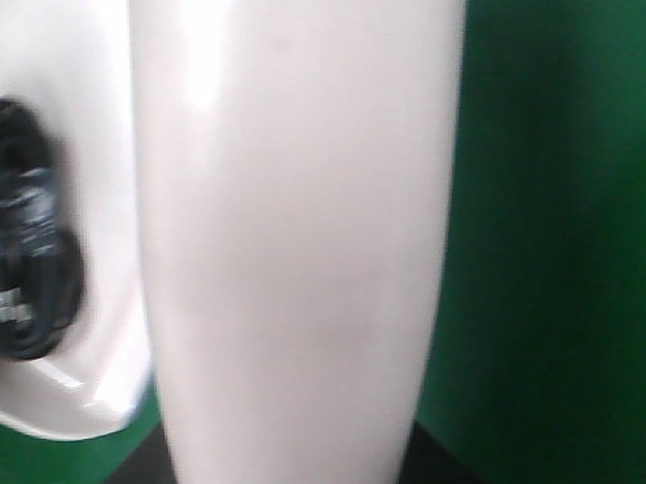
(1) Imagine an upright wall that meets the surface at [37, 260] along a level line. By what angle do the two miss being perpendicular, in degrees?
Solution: Approx. 14°
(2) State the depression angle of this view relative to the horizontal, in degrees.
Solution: Approx. 82°
